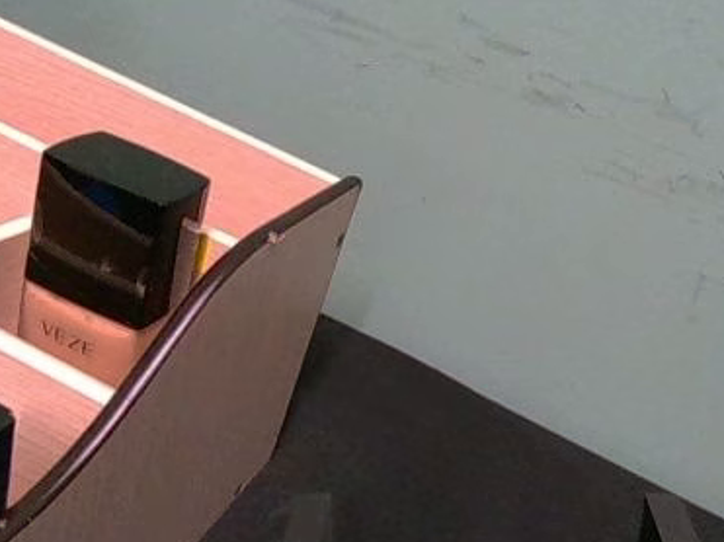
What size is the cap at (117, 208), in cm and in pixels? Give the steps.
Actual size ~ 4.7 cm
Edges: (99, 312), (130, 143)
Size in the image = sqrt((130 - 99)**2 + (312 - 143)**2) = 172 px
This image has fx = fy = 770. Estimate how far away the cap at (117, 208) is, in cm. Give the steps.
Distance from the camera = focal length * actual size / size in the image = 770 * 4.7 / 172 = 21.0 cm
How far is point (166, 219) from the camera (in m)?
0.200
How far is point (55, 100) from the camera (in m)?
0.296
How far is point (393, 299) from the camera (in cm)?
45.4
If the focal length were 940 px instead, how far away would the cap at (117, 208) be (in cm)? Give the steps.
Distance from the camera = focal length * actual size / size in the image = 940 * 4.7 / 172 = 25.7 cm
